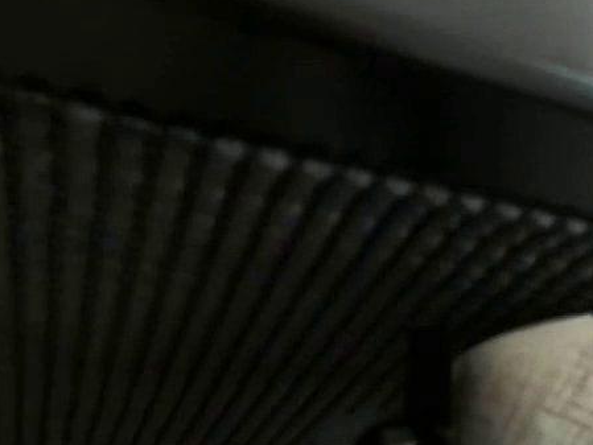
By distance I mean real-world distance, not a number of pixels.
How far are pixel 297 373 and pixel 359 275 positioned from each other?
0.157ft

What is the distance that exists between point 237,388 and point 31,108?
0.333 ft

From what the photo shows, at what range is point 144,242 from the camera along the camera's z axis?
0.142 m

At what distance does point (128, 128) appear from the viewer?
11.5 cm

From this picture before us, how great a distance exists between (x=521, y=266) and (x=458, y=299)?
0.051ft

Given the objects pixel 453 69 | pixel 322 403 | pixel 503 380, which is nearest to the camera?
pixel 453 69

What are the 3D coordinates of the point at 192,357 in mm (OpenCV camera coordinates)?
(-19, 25, 184)

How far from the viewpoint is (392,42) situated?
10.1 cm

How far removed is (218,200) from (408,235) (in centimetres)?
2.7

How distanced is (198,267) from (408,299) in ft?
0.108

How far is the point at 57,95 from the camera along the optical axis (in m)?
0.111

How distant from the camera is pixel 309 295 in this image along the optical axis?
155 millimetres

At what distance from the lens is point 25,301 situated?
0.544 ft

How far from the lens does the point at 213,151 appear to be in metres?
0.117

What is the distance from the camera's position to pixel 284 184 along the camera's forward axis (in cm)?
12.4

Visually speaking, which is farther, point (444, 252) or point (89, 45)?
point (444, 252)

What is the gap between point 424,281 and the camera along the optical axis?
0.481 ft

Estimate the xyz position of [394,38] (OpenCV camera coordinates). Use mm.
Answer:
(10, -19, 101)

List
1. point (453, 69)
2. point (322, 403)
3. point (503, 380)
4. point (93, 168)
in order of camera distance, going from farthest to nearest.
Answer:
point (322, 403), point (503, 380), point (93, 168), point (453, 69)

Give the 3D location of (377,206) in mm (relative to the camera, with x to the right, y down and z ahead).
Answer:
(11, -2, 128)

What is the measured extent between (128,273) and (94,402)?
2.79 inches

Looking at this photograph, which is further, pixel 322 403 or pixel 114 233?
pixel 322 403
